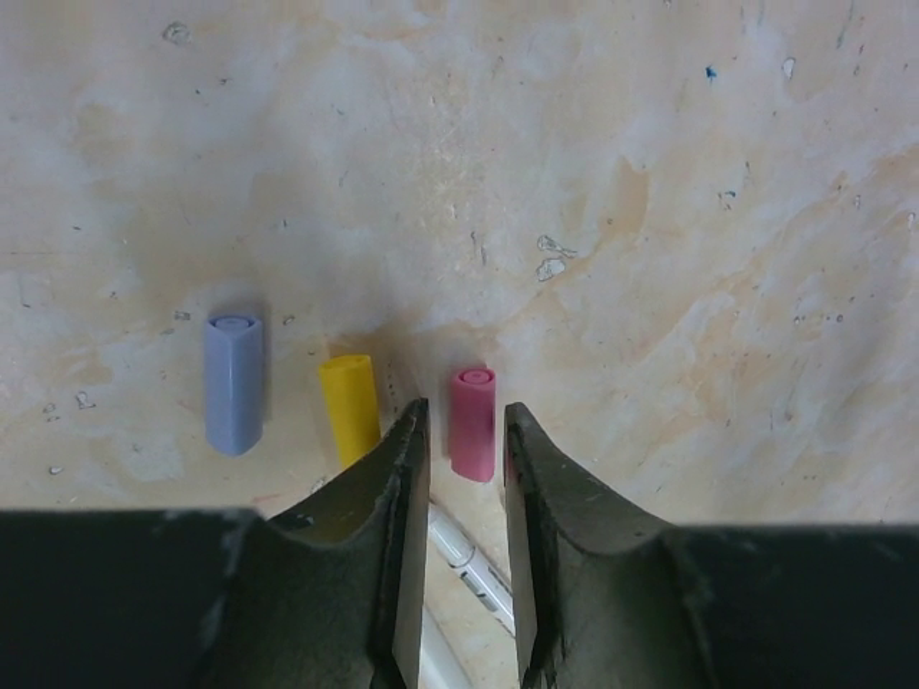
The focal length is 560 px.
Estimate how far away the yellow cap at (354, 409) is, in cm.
12.6
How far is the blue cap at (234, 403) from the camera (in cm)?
12.8
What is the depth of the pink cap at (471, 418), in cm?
16.1
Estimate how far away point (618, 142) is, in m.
0.141
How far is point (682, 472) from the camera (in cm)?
20.3
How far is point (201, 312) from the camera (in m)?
0.123
